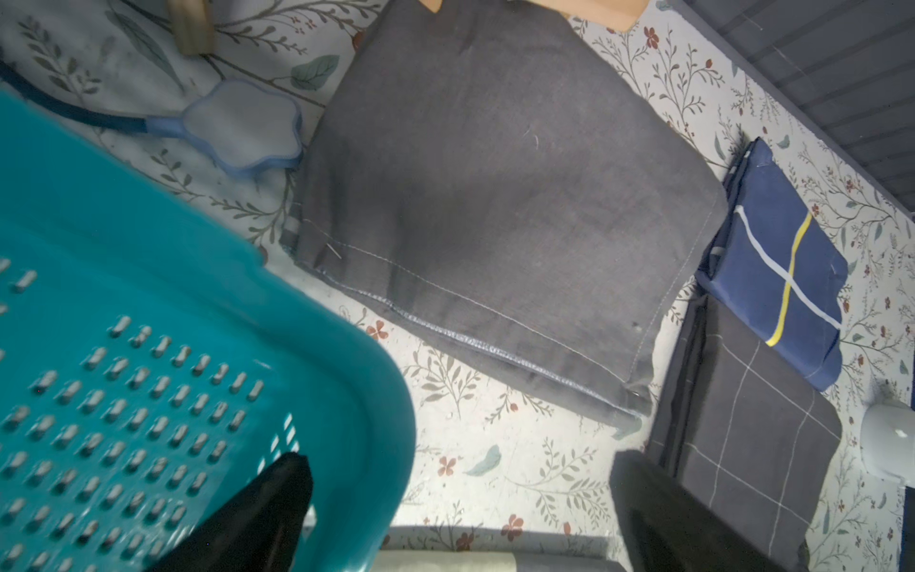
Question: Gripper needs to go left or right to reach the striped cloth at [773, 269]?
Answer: Right, that's it.

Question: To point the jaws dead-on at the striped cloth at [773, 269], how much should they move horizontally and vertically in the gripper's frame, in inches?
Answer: You'd move 12.0 in right and 1.5 in down.

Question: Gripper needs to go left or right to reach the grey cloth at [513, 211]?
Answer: Right, that's it.

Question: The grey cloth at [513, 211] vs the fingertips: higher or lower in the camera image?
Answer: In the camera image, the grey cloth at [513, 211] appears higher than the fingertips.

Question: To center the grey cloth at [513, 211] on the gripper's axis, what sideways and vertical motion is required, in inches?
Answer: It's 1.2 in right and 1.7 in up in the gripper's frame.

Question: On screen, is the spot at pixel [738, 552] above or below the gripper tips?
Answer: The spot at pixel [738, 552] appears below the gripper tips in the photo.

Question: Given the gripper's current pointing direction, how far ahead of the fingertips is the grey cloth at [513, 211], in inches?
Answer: 4.4 in.

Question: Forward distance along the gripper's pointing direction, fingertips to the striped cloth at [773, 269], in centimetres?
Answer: Approximately 21.8 cm.

